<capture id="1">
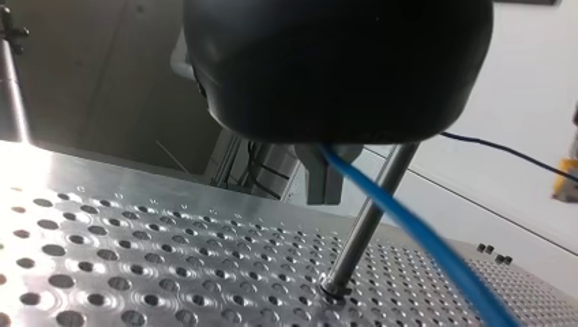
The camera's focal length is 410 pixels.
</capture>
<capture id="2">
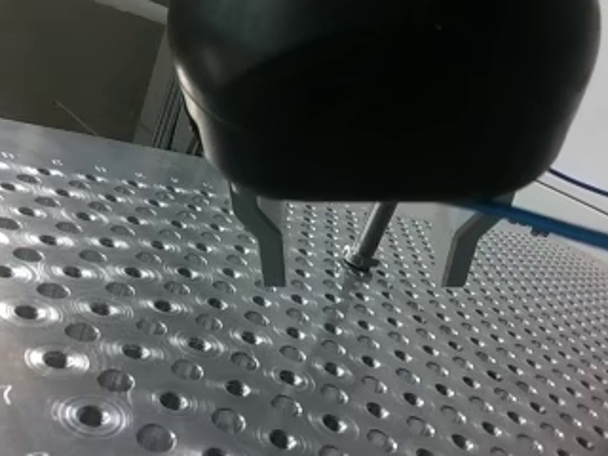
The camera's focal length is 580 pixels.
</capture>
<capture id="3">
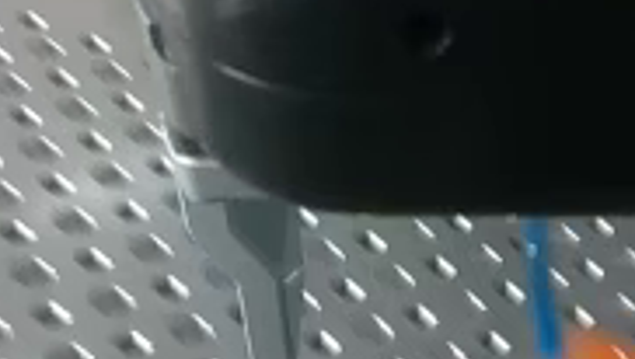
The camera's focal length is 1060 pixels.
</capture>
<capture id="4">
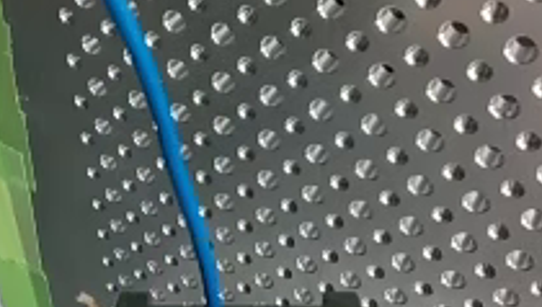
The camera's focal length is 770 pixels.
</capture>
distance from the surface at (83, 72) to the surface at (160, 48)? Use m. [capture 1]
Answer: 0.41
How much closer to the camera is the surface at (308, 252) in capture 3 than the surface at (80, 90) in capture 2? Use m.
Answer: 2.18
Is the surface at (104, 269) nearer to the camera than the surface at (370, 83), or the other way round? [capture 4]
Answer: surface at (370, 83)
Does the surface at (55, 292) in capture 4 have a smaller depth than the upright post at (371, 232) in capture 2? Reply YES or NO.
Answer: NO
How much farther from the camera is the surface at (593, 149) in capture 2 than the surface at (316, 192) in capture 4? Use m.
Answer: 0.96
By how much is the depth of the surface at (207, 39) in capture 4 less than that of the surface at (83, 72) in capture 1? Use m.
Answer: 1.82
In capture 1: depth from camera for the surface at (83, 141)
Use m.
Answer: 2.25
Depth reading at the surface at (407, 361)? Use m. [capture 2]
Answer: 0.21
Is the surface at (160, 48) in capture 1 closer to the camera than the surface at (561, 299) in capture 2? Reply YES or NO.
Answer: NO
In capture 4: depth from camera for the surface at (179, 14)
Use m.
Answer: 0.29
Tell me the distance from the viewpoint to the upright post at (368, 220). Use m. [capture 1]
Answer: 0.22
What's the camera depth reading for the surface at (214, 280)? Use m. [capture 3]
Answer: 0.27
